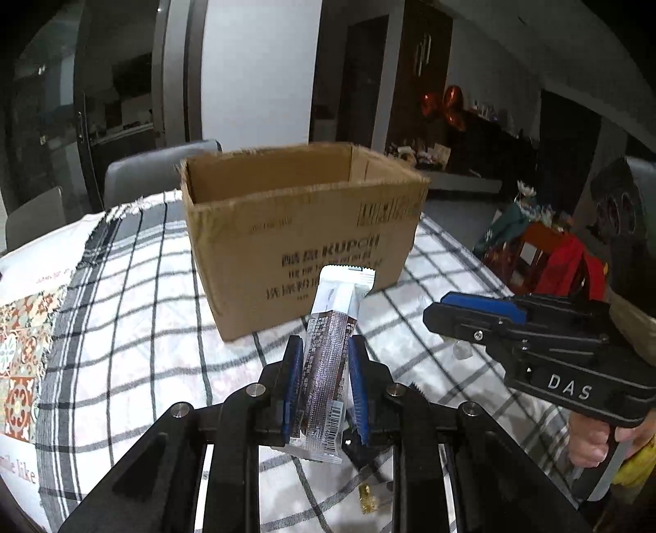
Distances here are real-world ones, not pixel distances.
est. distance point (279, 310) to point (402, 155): 231 cm.
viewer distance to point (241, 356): 23 cm.
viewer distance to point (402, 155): 207 cm.
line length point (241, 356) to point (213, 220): 14 cm.
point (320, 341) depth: 12 cm.
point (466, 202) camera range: 271 cm.
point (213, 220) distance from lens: 15 cm.
